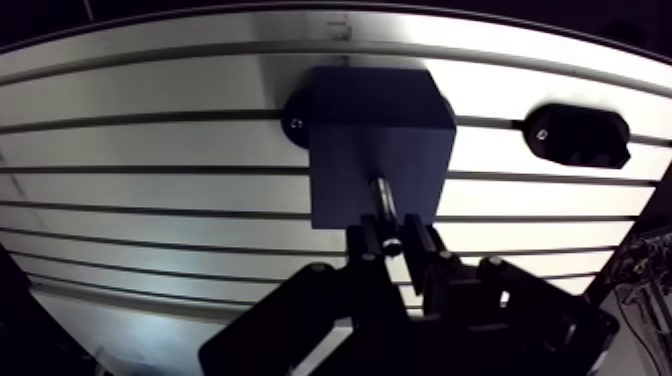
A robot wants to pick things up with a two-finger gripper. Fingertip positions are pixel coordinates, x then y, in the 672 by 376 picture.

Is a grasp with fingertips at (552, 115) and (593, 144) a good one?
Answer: No

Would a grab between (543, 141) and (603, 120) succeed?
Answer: No

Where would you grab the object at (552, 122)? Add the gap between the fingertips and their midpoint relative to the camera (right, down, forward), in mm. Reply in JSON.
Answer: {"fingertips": [[555, 167], [592, 92]], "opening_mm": 71, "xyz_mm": [190, -45, 242]}

